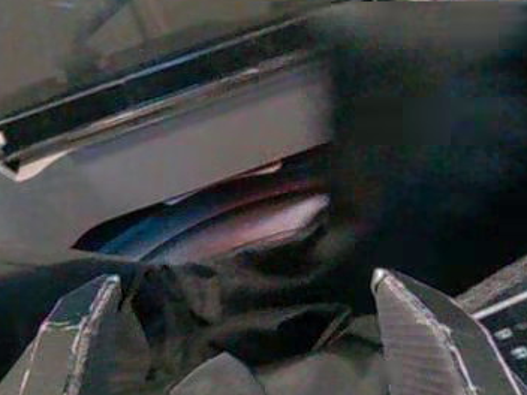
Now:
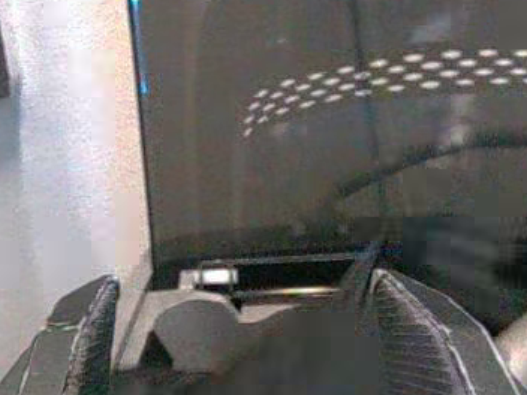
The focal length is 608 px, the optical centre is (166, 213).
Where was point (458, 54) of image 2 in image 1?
out of view
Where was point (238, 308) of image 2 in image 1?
[15, 170]
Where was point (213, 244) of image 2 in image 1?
out of view
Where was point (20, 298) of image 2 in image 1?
out of view
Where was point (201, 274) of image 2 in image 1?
out of view
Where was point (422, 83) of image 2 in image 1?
out of view
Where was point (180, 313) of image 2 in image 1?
out of view
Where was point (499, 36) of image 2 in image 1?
out of view
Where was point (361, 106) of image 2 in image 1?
out of view
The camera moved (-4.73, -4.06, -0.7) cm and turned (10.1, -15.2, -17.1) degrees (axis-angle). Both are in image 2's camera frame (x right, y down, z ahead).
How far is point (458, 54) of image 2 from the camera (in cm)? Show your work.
Match in image 1: out of view, so can't triangulate
Depth: about 44.3 cm
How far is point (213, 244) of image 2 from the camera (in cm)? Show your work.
Match in image 1: out of view, so can't triangulate
Depth: about 51.0 cm
